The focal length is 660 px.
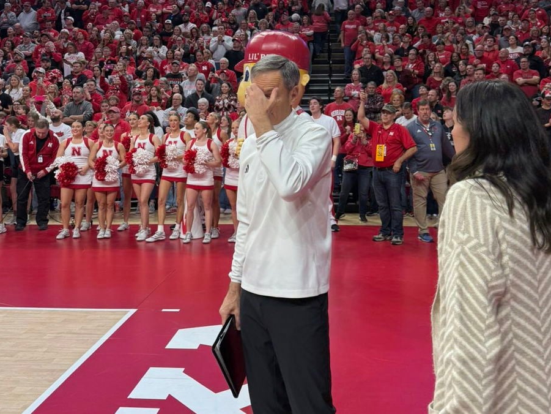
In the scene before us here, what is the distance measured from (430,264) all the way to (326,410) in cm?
553

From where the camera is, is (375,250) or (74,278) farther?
(375,250)

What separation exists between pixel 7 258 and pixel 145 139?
2.60 metres

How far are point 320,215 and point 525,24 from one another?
1437 centimetres

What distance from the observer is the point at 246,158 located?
2.70 meters

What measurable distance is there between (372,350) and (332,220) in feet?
16.8

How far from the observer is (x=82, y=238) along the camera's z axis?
9.72 metres

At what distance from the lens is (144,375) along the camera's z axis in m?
4.38

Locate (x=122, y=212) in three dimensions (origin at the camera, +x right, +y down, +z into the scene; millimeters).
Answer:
(-2915, 99, 12463)

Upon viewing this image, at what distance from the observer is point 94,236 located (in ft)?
32.6

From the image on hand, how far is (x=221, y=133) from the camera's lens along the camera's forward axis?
978 centimetres

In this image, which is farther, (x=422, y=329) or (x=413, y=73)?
(x=413, y=73)

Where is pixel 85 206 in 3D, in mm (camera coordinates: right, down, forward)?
(-3202, -5, 11050)

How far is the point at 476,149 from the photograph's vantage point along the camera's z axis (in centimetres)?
166

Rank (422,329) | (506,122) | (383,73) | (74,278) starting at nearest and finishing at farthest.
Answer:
(506,122), (422,329), (74,278), (383,73)

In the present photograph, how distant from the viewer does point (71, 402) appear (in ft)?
13.0

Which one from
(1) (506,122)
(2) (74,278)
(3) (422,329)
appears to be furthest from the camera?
(2) (74,278)

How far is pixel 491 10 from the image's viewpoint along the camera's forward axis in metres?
16.0

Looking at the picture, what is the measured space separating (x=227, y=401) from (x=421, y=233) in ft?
19.0

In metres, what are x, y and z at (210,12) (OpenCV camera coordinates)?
(-1.80, -5.40, 18.26)

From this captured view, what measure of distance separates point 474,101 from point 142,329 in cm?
420

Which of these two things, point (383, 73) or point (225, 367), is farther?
point (383, 73)

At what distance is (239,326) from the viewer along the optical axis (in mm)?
2672
